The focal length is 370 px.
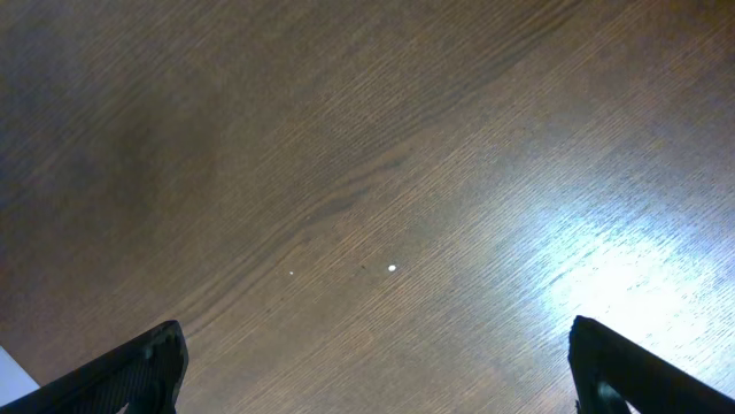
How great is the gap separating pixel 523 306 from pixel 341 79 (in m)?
0.231

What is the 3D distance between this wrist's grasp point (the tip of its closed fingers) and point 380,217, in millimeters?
203

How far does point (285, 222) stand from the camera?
0.295 metres

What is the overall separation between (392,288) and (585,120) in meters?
0.202

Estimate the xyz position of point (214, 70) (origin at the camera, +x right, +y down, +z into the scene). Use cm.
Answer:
(-11.6, -10.5, 28.8)

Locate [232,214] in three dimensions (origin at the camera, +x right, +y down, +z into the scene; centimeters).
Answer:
(-10.4, 0.7, 29.4)

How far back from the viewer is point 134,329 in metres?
0.300

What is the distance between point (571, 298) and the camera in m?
0.300

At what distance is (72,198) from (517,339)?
37.5 centimetres

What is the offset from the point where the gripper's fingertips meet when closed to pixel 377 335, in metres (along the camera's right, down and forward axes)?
(0.011, 0.070, 0.207)

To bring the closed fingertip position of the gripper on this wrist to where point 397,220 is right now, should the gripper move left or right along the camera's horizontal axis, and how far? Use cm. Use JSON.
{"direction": "right", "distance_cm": 2.7}

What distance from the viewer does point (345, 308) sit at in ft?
0.984

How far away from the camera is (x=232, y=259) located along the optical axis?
0.973 feet

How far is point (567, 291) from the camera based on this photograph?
0.300 meters

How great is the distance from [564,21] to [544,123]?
0.080 m

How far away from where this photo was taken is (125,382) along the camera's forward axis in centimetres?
7.1

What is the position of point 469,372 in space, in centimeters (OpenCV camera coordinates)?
(8.6, 13.6, 30.4)

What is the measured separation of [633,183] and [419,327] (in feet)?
0.676

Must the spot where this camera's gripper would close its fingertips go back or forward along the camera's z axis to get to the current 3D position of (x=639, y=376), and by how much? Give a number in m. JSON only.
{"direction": "back", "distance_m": 0.028}

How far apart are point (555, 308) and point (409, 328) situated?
12.0 cm

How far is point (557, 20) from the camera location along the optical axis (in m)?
0.287

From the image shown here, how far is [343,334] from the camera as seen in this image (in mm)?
301
